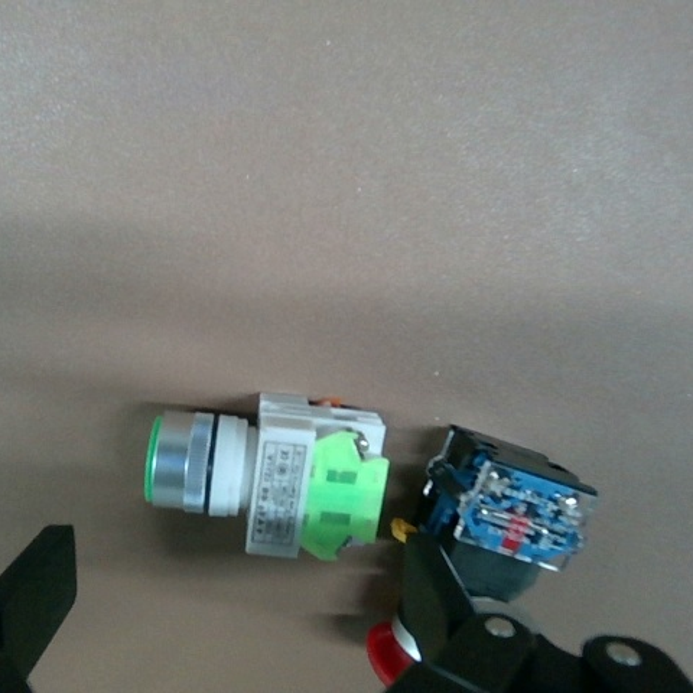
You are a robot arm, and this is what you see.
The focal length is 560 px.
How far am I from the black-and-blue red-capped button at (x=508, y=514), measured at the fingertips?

0.076 m

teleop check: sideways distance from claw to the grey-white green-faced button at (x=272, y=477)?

Right: 0.009 m

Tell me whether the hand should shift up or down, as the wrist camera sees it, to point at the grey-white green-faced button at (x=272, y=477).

Up

